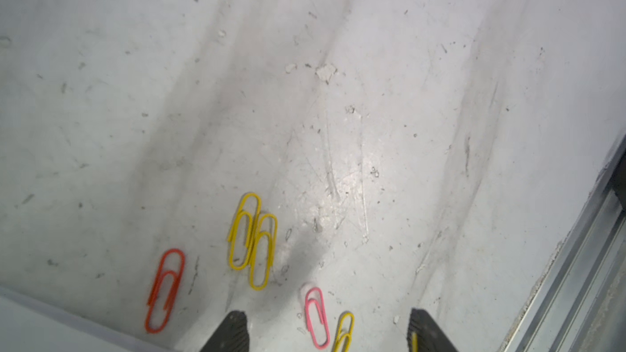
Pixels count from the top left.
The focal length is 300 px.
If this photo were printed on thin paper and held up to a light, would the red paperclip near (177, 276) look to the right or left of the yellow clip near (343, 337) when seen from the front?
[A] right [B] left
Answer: B
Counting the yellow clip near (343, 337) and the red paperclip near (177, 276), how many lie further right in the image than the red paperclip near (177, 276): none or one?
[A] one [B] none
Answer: A
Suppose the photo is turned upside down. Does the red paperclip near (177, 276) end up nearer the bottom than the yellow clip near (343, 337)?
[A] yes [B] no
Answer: A
